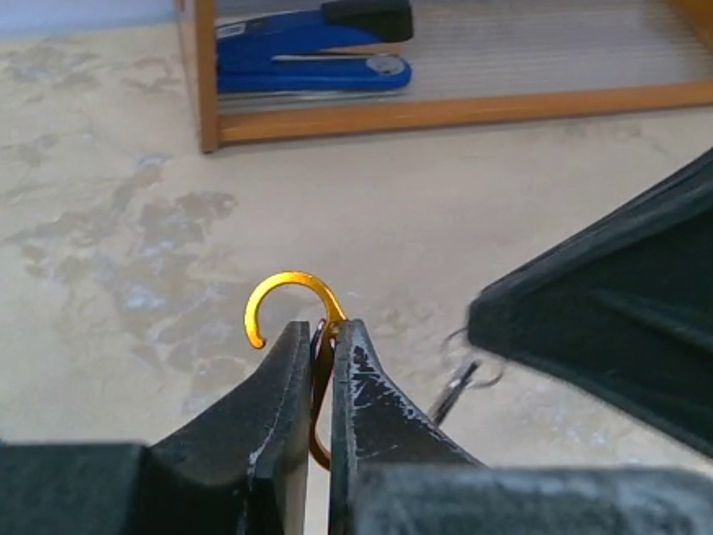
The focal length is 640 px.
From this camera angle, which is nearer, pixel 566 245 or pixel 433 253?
pixel 566 245

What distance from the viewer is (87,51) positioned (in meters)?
0.457

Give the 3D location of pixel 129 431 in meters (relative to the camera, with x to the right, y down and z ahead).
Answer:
(-0.112, 0.081, 0.318)

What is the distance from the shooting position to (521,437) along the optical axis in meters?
0.349

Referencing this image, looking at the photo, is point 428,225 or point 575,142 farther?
point 575,142

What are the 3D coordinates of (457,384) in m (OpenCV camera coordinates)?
(0.055, 0.064, 0.352)

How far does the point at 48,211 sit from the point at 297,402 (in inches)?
13.28

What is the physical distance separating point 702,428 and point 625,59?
0.505 m

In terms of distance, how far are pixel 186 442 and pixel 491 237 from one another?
0.363 metres

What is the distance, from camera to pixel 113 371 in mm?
334

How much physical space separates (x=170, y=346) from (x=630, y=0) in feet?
1.806

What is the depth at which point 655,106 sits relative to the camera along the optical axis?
0.506 meters

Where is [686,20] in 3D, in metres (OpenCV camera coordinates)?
(0.323, -0.242, 0.600)

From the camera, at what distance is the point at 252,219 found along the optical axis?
0.400m

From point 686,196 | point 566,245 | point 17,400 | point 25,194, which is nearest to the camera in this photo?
point 686,196

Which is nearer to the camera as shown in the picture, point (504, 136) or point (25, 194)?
point (25, 194)

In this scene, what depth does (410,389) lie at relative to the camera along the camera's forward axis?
355 millimetres

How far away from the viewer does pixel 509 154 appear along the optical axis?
0.468m

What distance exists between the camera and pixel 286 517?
0.072m

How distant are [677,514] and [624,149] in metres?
0.509

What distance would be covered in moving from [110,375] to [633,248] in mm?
279

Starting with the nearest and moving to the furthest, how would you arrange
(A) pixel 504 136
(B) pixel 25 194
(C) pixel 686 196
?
(C) pixel 686 196 < (B) pixel 25 194 < (A) pixel 504 136

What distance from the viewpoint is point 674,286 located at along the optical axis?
0.132 meters
